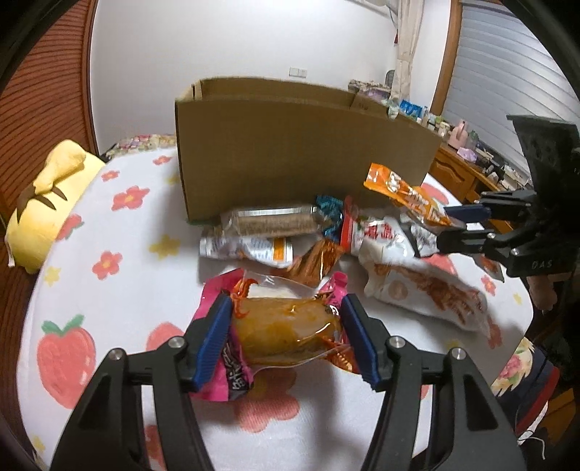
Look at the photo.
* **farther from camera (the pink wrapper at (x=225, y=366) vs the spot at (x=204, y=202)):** the spot at (x=204, y=202)
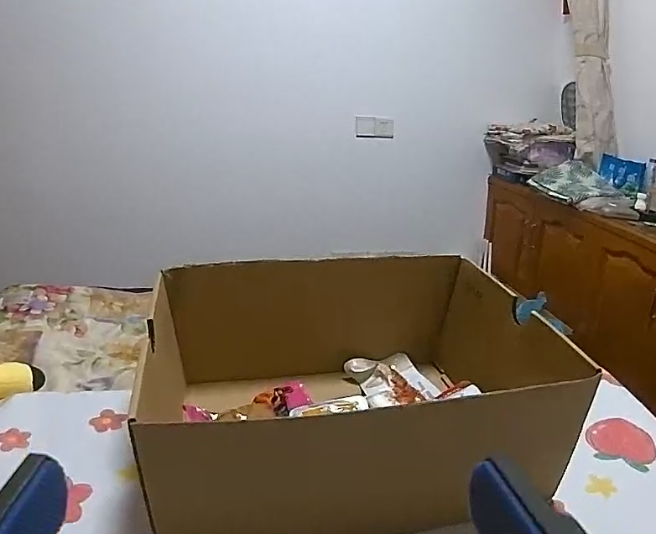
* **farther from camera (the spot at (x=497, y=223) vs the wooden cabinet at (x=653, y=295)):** the spot at (x=497, y=223)
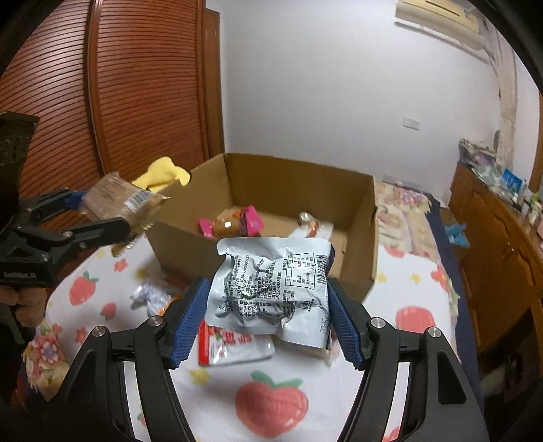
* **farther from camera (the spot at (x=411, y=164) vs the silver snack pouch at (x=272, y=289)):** the spot at (x=411, y=164)
